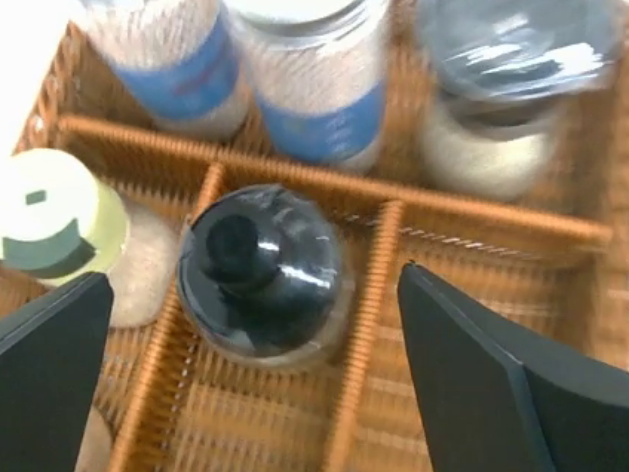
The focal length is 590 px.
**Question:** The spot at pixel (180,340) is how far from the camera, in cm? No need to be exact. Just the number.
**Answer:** 27

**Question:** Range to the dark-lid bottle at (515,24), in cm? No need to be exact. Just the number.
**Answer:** 19

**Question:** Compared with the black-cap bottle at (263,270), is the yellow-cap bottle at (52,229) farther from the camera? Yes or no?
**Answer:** yes

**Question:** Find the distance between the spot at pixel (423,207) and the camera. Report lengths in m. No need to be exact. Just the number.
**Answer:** 0.26

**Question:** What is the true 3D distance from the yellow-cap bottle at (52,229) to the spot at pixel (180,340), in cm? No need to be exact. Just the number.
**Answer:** 9

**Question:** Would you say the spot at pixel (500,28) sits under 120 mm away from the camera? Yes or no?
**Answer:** no

